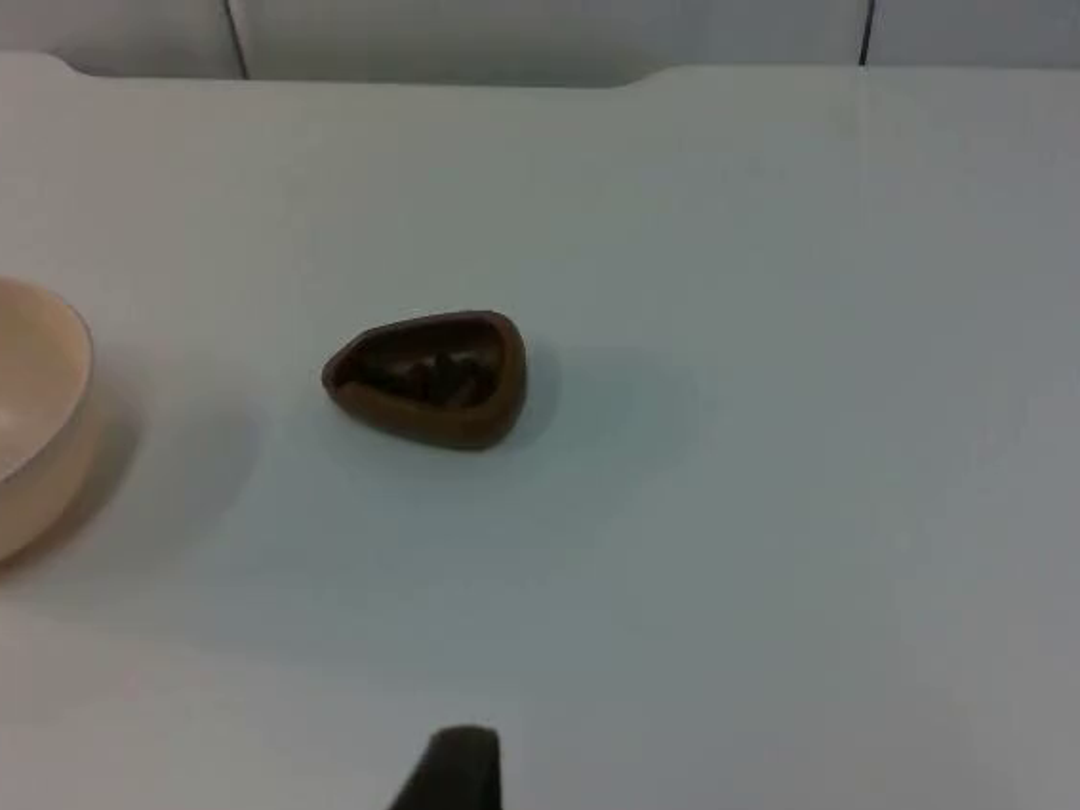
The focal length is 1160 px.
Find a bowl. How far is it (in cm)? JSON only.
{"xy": [6, 338], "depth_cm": 52.2}
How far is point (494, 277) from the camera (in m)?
0.609
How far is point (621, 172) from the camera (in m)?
0.664
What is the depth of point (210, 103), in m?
0.728
